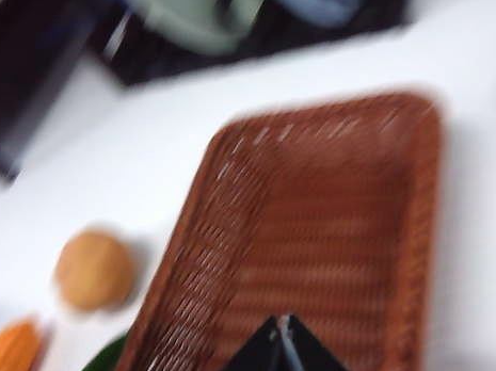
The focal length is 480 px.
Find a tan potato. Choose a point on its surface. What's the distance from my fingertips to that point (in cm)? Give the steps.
Where the fingertips would meet: at (286, 350), depth ≈ 12.3 cm
Tan potato: at (95, 268), depth ≈ 40.9 cm
Ahead = object depth - fingertip depth = 40.9 - 12.3 = 28.6 cm
Right of the fingertips ≈ -16.0 cm
Down from the fingertips ≈ -0.2 cm
Distance = √(ahead² + right² + down²) = √(28.6² + (-16.0)² + (-0.2)²) = 32.8 cm
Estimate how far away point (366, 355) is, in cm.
31.7
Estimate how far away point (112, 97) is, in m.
0.70
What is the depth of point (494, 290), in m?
0.31
